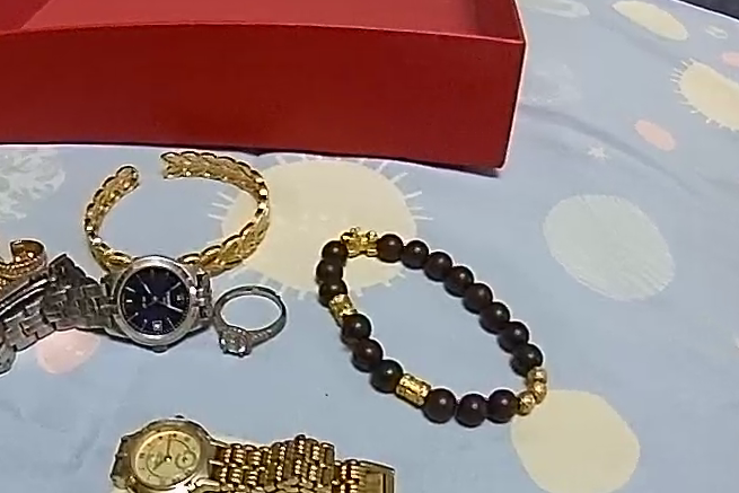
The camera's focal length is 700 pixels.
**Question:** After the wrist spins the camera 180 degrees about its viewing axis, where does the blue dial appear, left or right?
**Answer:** right

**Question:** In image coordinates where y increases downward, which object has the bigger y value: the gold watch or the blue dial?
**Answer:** the gold watch

